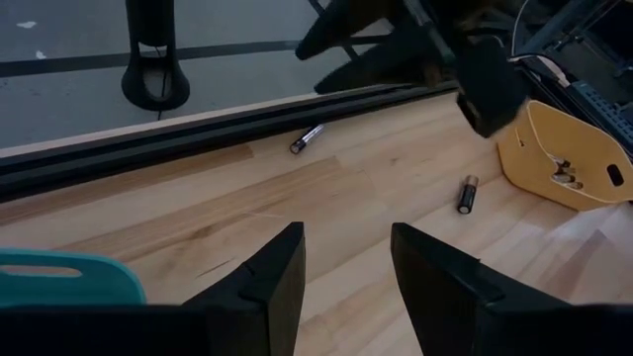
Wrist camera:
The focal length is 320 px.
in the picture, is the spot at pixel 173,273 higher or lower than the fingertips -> Lower.
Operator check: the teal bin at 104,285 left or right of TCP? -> Left.
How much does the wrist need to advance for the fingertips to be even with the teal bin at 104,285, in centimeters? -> Roughly 3.9 cm.
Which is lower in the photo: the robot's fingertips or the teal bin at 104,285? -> The teal bin at 104,285.
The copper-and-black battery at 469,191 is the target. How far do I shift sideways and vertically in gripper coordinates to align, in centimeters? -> Right 14.9 cm, down 7.1 cm.
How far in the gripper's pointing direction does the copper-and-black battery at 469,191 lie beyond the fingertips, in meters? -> Roughly 0.219 m.
